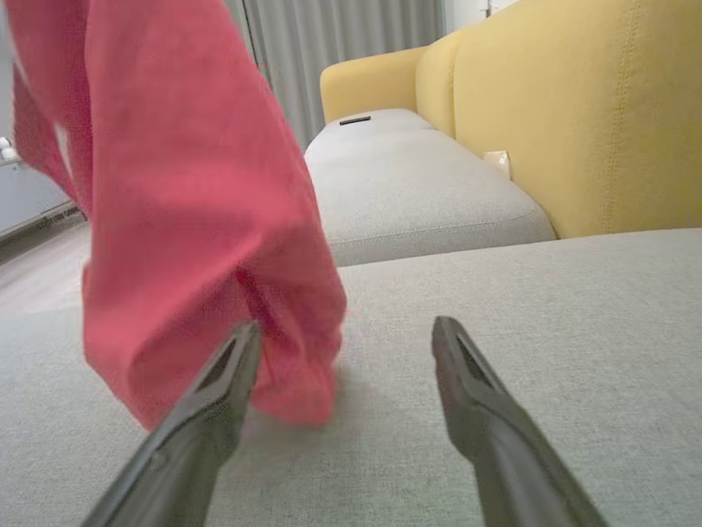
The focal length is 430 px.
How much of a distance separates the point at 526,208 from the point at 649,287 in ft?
1.285

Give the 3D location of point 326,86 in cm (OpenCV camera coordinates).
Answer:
(-16.3, -115.0, 287.8)

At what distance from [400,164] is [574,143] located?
430 millimetres

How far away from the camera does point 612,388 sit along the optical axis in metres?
0.243

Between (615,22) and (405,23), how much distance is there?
336.5cm

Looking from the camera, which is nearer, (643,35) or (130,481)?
(130,481)

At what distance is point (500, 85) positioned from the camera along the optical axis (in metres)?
0.997

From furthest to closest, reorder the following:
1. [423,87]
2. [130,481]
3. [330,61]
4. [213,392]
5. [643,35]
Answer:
[330,61], [423,87], [643,35], [213,392], [130,481]

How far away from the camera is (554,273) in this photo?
1.266 feet

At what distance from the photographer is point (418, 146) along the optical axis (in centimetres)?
123.3

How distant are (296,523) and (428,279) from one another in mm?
263

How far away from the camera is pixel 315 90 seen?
370.4 centimetres

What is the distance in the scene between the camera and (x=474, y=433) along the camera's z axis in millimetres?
79

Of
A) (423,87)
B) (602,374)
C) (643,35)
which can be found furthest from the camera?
(423,87)

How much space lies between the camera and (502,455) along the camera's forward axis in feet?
0.224

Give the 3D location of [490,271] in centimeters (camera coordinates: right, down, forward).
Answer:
(13.3, 0.8, 40.9)

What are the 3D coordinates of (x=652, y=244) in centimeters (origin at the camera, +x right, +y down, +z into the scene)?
(30.1, -1.9, 43.0)

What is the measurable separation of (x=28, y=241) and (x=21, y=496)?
10.013 ft

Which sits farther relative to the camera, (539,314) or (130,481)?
(539,314)

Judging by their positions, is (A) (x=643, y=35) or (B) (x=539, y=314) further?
(A) (x=643, y=35)

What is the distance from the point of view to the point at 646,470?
19.4 cm

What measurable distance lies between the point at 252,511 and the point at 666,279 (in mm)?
360

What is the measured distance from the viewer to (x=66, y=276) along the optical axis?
6.196 feet
